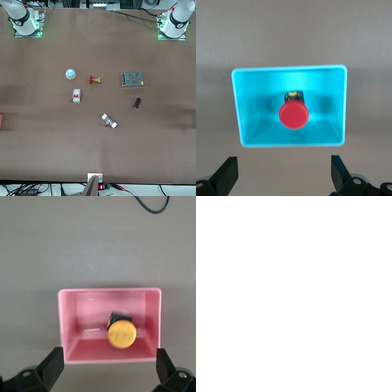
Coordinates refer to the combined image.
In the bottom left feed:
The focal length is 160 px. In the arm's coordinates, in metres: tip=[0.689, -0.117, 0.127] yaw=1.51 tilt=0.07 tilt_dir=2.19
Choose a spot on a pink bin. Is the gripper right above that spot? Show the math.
Pink bin: pixel (68, 319)
Spot straight below the gripper: (111, 335)
Error right in the image ≈ -0.067 m
Error up in the image ≈ 0.017 m
Image right, in the arm's axes = (cos(yaw), sin(yaw)) = (cos(1.51), sin(1.51)) = (0.061, 0.998)
Image up, in the arm's axes = (-sin(yaw), cos(yaw)) = (-0.998, 0.061)
Move = error right × image right + error up × image up = -0.067 × (0.061, 0.998) + 0.017 × (-0.998, 0.061) = (-0.021, -0.066) m
Target = tip + move = (0.689, -0.117) + (-0.021, -0.066) = (0.668, -0.183) m
Distance to move = √((-0.021)² + (-0.066)²) = 0.069 m
Lined up (within 0.02 m)? 0.069 ≥ 0.02, so no
